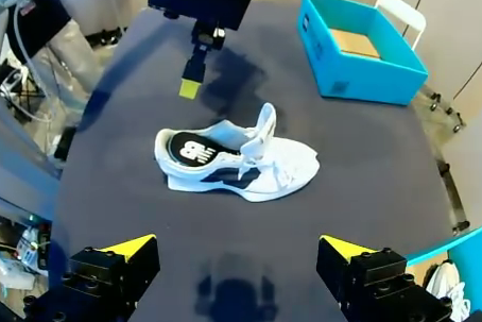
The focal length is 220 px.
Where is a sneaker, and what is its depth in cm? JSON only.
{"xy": [239, 167], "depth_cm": 34.9}
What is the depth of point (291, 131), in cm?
47.8
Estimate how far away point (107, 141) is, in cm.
46.3
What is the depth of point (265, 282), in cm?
34.1
